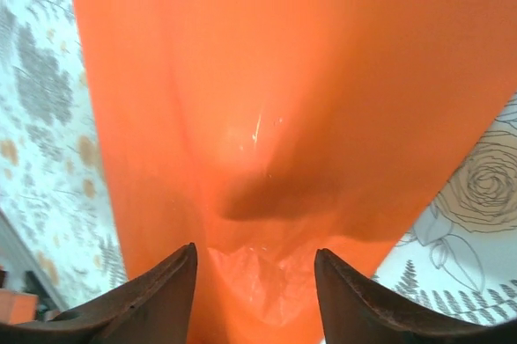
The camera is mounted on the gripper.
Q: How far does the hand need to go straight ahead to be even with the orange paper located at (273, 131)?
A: Roughly 58 millimeters.
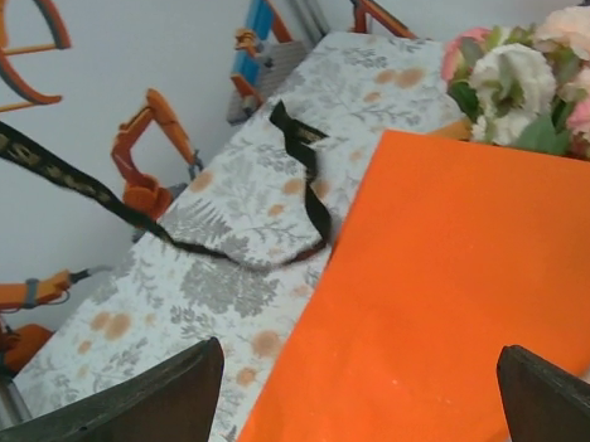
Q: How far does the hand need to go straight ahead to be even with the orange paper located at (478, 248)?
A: Roughly 207 millimeters.
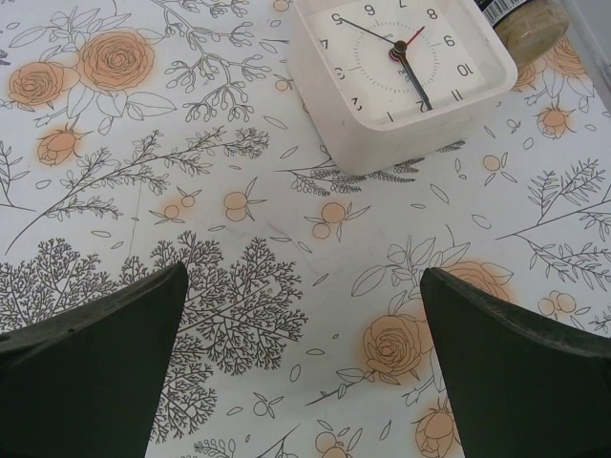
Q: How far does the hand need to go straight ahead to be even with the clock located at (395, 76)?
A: Roughly 82 millimeters.
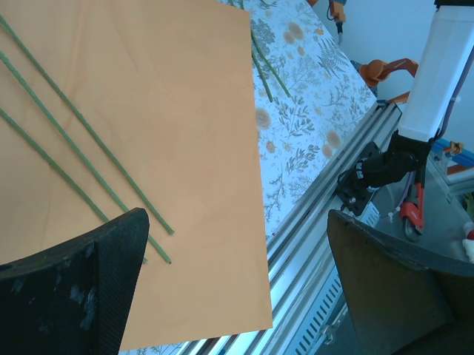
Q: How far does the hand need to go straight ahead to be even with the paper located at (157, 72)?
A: Roughly 310 millimeters.
